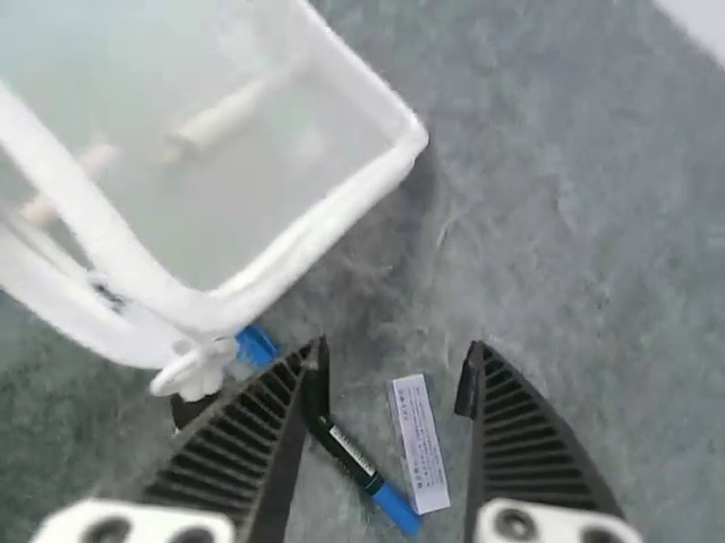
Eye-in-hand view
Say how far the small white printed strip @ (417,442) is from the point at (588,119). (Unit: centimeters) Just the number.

23.5

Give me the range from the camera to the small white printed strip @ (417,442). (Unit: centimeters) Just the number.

24.8

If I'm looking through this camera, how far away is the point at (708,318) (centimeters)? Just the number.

30.2

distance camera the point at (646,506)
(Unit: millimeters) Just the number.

260

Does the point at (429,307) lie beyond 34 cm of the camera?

no

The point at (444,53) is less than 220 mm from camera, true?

no

